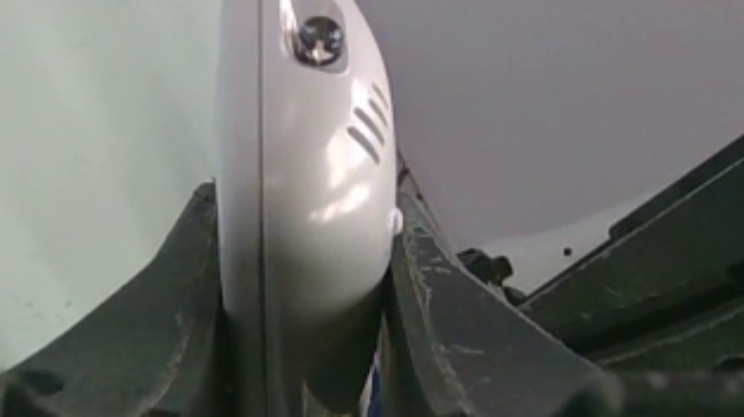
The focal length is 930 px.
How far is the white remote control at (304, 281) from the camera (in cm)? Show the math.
True size ≈ 1.9 cm
Edges: (222, 284), (383, 279)
Apparent size = √((383 - 222)² + (284 - 279)²) = 161 px
Depth = focal length × true size / apparent size = 930 × 1.9 / 161 = 11.0 cm
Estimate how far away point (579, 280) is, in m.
0.211
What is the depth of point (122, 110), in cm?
55.8
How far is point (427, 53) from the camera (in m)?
0.851
